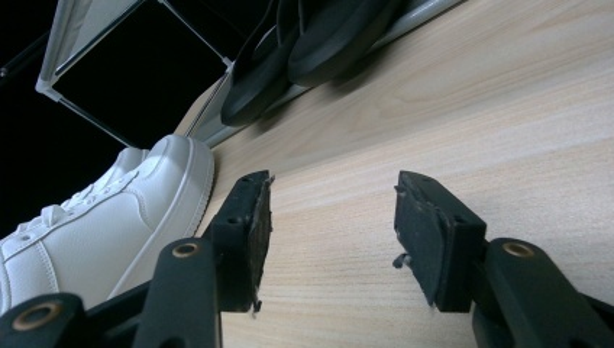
between the surface at (49, 195) and the slippers at (304, 44) which is further from camera
The surface at (49, 195).
What distance separates the surface at (577, 270) from the camera (cm)?
8.2 centimeters.
Which is at a greater distance from the camera, the surface at (359, 212) or the surface at (204, 163)?
The surface at (204, 163).
